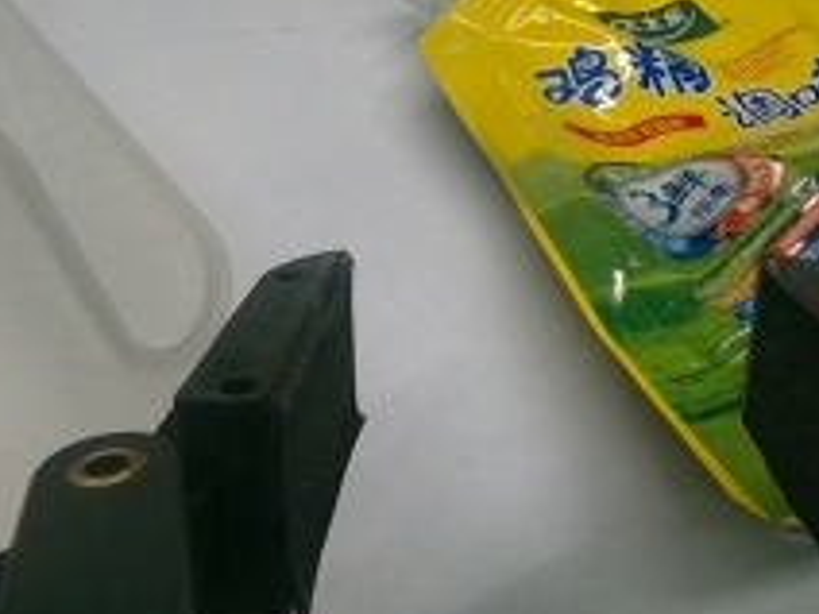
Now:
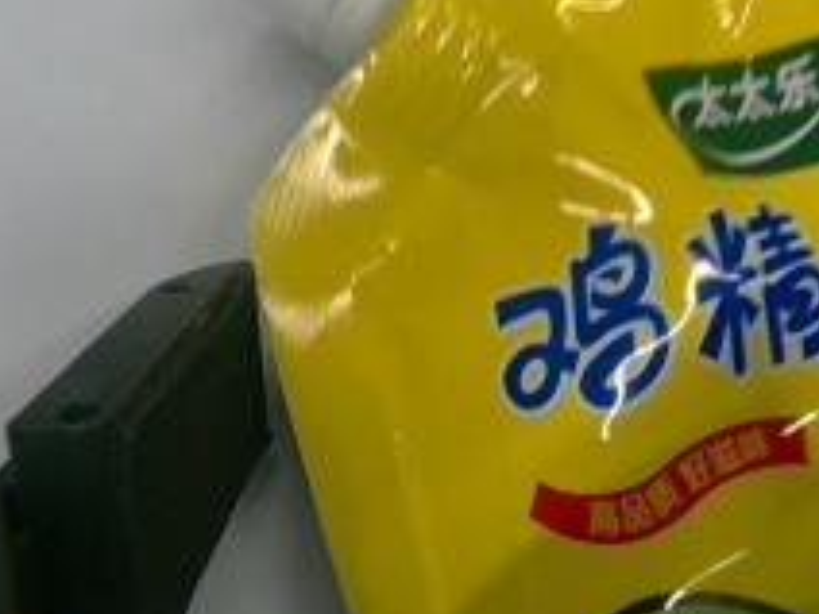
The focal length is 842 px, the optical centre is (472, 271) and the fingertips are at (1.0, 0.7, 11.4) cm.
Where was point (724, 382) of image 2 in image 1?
[654, 99]
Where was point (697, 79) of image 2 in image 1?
[621, 17]
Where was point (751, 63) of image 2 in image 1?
[649, 12]
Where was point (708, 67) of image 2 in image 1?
[627, 15]
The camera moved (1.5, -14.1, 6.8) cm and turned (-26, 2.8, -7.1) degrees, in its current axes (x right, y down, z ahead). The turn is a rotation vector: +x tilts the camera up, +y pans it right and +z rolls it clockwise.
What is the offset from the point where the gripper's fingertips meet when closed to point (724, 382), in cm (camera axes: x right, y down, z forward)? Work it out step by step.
Same point in image 1: (654, 99)
Lens distortion: small
Without the rotation = (654, 99) rotated by (26, -2.8, 7.1) degrees = (698, -340)
Disparity in y = -340 - 382 = -722 px
Pixels from centre = -340 - 271 = -611 px
Depth = (focal length × move down - pixels from centre × move ahead) / disparity = (842 × (-14.1) - (-611) × 6.8) / (-722) = (-11872.2 - (-4154.8)) / (-722) = -7717.4 / (-722) = 10.7 cm
Right of the camera = (x - centre x) × depth / focal length = (724 - 472) × 10.7 / 842 = 3.2 cm
Down from the camera = (y - centre y) × depth / focal length = (382 - 271) × 10.7 / 842 = 1.4 cm
Offset = (right, down, depth) - fingertips = (3.2, 1.4, 10.7) - (1.0, 0.7, 11.4) = (2.2, 0.7, -0.7) cm
Would the fingertips close on that exact spot? maybe
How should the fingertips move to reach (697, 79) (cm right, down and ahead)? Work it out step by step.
Same point in image 1: (621, 17)
Lens distortion: small
Without the rotation = (621, 17) rotated by (26, -2.8, 7.1) degrees = (683, -474)
Disparity in y = -474 - 79 = -553 px
Pixels from centre = -474 - 271 = -745 px
Depth = (focal length × move down - pixels from centre × move ahead) / disparity = (842 × (-14.1) - (-745) × 6.8) / (-553) = (-11872.2 - (-5066)) / (-553) = -6806.2 / (-553) = 12.3 cm
Right of the camera = (x - centre x) × depth / focal length = (697 - 472) × 12.3 / 842 = 3.3 cm
Down from the camera = (y - centre y) × depth / focal length = (79 - 271) × 12.3 / 842 = -2.8 cm
Offset = (right, down, depth) - fingertips = (3.3, -2.8, 12.3) - (1.0, 0.7, 11.4) = (2.3, -3.5, 0.9) cm
Would the fingertips close on that exact spot? no
